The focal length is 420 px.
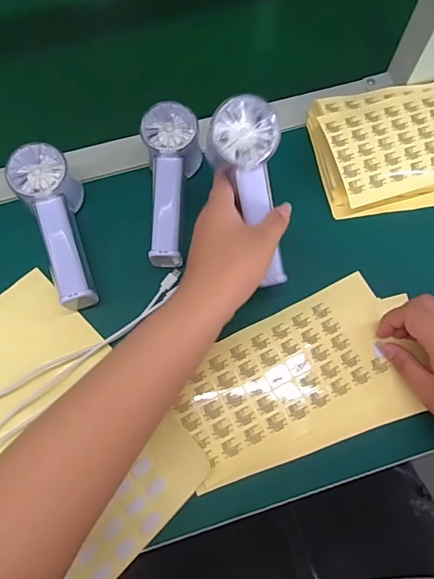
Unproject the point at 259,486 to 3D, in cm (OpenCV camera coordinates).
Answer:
(3.5, 16.5, 35.0)

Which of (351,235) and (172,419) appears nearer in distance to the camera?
(172,419)

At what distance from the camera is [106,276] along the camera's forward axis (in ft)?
1.453

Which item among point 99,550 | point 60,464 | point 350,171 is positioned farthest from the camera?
point 350,171

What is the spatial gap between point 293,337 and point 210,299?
4.96 inches

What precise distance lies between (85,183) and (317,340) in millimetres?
282

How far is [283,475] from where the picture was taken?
353 millimetres

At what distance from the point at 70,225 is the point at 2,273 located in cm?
12.8

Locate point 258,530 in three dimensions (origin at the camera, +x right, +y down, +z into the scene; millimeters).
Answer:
(39, 229, 397)

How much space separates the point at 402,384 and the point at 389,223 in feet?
0.576

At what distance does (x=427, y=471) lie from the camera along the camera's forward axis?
582 millimetres

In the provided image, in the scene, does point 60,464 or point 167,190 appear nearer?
point 60,464

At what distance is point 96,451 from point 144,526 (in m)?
0.129

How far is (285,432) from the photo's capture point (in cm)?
35.5

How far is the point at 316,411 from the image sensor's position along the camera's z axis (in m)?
0.362

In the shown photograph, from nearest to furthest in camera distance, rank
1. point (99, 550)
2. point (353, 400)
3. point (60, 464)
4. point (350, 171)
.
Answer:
point (60, 464) → point (99, 550) → point (353, 400) → point (350, 171)

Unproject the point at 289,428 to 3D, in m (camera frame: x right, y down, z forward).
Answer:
(0.061, 0.119, 0.356)

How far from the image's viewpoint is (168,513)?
33.8 centimetres

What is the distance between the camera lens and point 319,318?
39.1cm

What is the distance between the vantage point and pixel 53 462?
23.6 centimetres

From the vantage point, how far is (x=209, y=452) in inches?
13.74

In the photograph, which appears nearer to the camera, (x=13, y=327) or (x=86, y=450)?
(x=86, y=450)

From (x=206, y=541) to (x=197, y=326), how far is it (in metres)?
0.271
